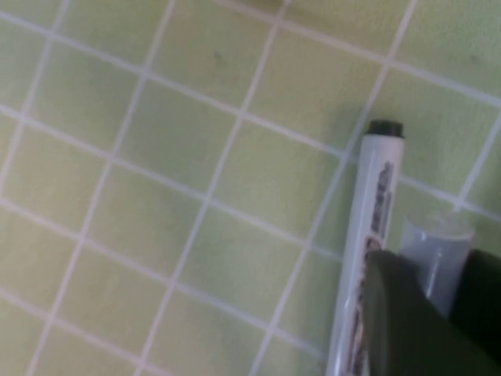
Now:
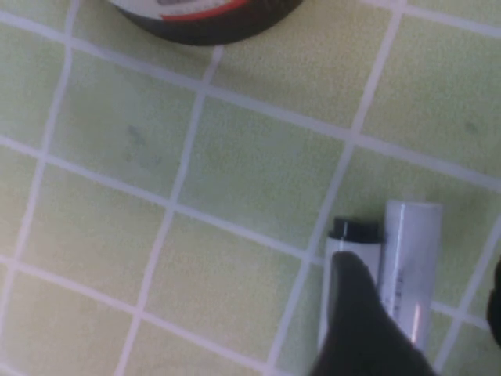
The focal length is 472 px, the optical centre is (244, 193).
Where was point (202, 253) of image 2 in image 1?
[264, 150]
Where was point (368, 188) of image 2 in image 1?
[395, 102]
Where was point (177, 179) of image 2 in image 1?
[249, 93]
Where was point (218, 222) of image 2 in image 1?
[278, 126]
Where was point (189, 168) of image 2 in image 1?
[258, 84]
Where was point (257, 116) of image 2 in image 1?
[315, 45]
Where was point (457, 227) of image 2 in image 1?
[460, 133]
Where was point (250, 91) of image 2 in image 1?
[310, 26]
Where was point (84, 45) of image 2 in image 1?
out of view
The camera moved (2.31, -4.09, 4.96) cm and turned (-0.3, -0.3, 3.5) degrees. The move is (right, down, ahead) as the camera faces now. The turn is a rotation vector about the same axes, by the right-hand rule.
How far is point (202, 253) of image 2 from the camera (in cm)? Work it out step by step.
Same point in image 1: (264, 150)
Lens distortion: small
Without the rotation = (264, 150) rotated by (0.3, 0.3, -3.5) degrees = (264, 146)
Shift in y = 146 − 253 = -107 px
Pixels from centre = 146 − 193 = -47 px
Depth = (focal length × move down − pixels from centre × move ahead) ÷ shift = (472 × (-4.09) − (-47) × 4.96) ÷ (-107) = (-1930.48 − (-233.12)) ÷ (-107) = -1697.36 ÷ (-107) = 15.9 cm
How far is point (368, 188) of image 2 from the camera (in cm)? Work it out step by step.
Same point in image 1: (395, 102)
Lens distortion: small
Without the rotation = (395, 102) rotated by (0.3, 0.3, -3.5) degrees = (392, 90)
Shift in y = 90 − 188 = -98 px
Pixels from centre = 90 − 193 = -103 px
Depth = (focal length × move down − pixels from centre × move ahead) ÷ shift = (472 × (-4.09) − (-103) × 4.96) ÷ (-98) = (-1930.48 − (-510.88)) ÷ (-98) = -1419.6 ÷ (-98) = 14.5 cm
